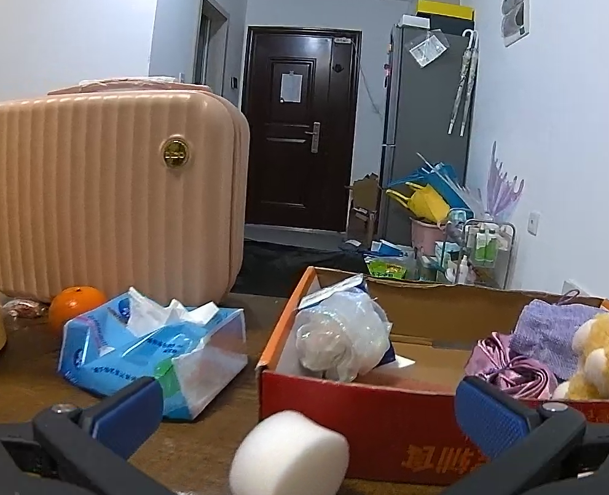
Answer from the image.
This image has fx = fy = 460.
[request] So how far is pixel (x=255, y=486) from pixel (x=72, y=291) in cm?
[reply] approx. 28.6cm
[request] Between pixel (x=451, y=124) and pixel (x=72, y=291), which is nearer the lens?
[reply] pixel (x=72, y=291)
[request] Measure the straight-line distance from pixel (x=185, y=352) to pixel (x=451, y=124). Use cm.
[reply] approx. 285.4cm
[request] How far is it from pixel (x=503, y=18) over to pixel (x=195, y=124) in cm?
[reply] approx. 235.0cm
